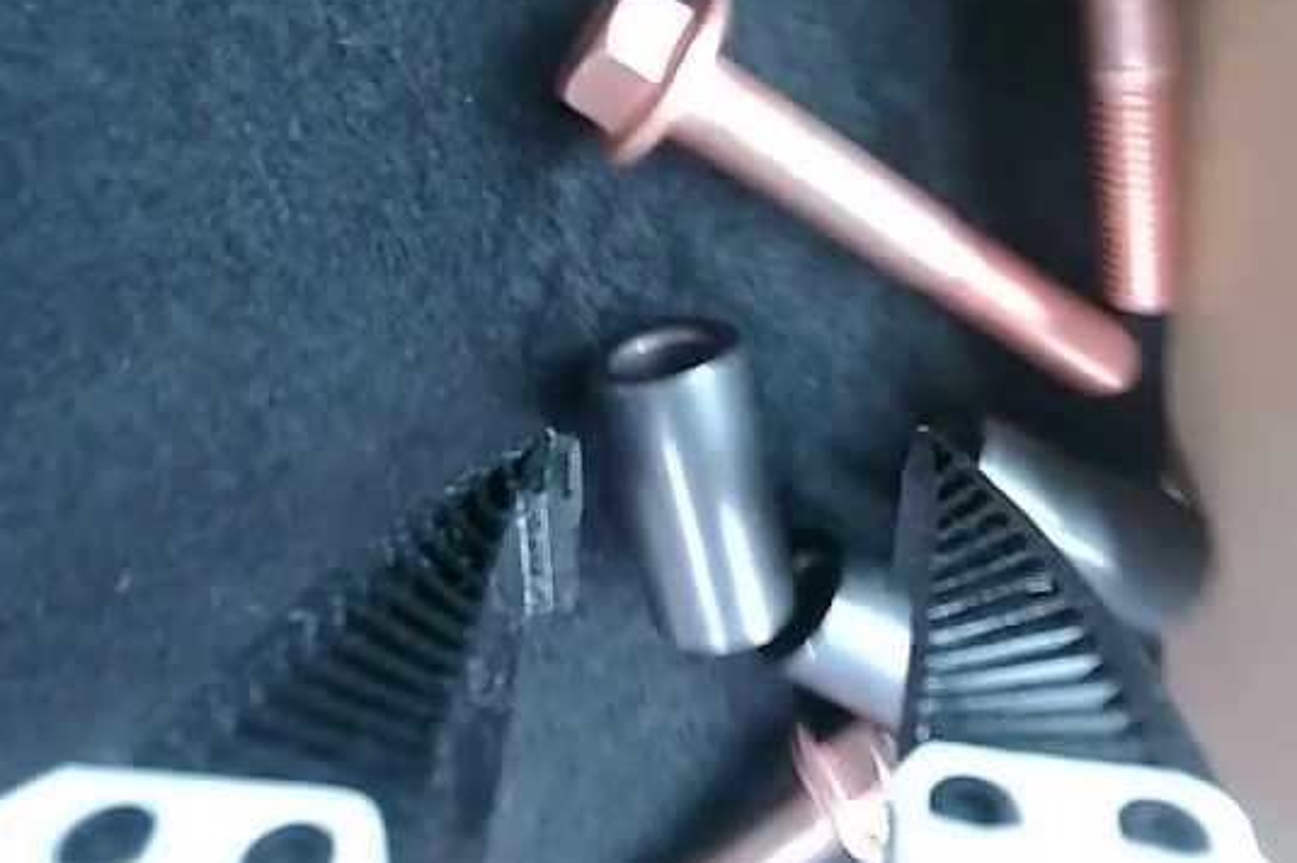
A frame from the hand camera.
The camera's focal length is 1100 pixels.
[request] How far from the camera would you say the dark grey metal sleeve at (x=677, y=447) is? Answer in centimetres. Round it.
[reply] 14 cm.
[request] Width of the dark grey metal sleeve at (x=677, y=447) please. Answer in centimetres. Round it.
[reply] 2 cm.
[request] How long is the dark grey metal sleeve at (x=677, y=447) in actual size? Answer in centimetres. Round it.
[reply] 4 cm.
